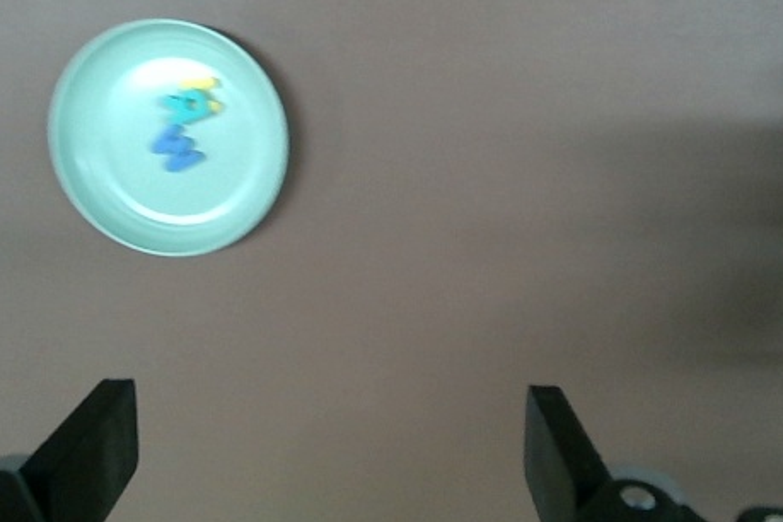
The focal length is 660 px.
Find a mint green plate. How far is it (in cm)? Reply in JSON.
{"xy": [169, 133], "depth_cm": 56.7}
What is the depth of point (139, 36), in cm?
54.7
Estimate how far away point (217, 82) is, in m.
0.56
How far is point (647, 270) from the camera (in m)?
0.58
